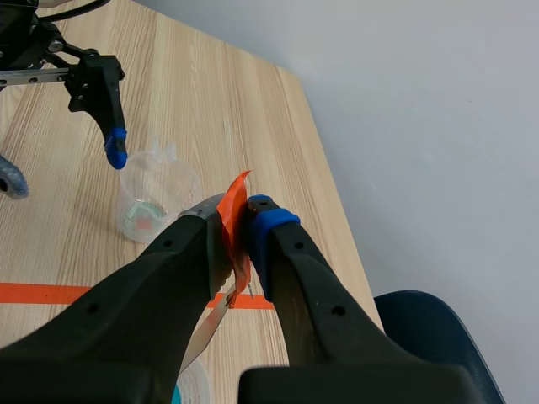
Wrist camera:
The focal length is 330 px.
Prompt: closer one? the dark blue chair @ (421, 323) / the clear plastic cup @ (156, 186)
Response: the clear plastic cup

